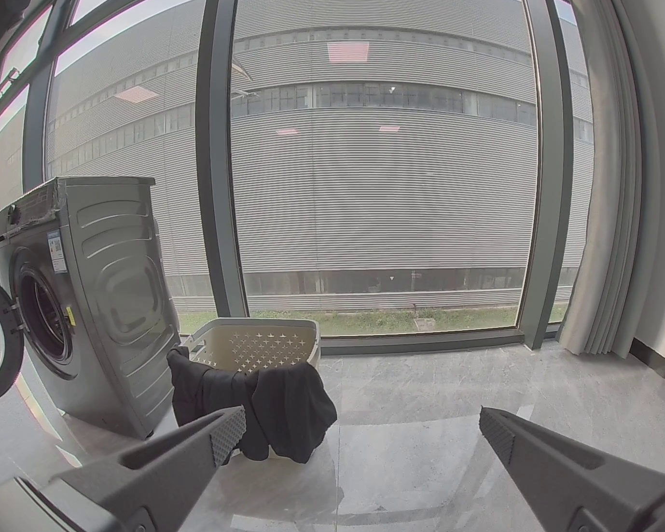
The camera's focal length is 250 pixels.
[request] Need the farther of the spot at pixel (x=205, y=197) and the spot at pixel (x=281, y=295) from the camera.
[A] the spot at pixel (x=205, y=197) [B] the spot at pixel (x=281, y=295)
[reply] B
[request] how far between the spot at pixel (x=375, y=384) and the spot at pixel (x=562, y=309)
[A] 114 cm [B] 64 cm [C] 203 cm [D] 36 cm
[reply] A
[request] Determine whether the spot at pixel (x=454, y=69) is located at a distance greater than 40 cm from the camera.
[A] No [B] Yes
[reply] B
[request] Is the distance from the camera to the spot at pixel (x=562, y=309) greater than the distance to the spot at pixel (x=539, y=123)?
[A] Yes [B] No
[reply] A
